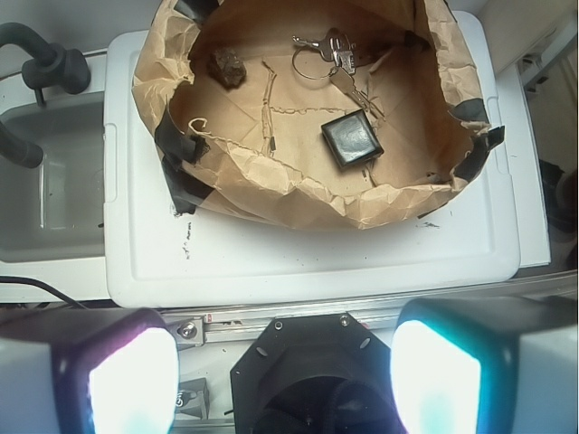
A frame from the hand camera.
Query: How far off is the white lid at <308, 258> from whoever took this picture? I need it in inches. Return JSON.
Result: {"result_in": 11.3}
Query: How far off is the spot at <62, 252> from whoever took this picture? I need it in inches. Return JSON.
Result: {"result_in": 12.1}
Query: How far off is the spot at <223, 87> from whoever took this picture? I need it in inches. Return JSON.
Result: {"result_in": 11.9}
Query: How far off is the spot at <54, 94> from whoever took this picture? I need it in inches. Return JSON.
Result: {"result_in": 12.7}
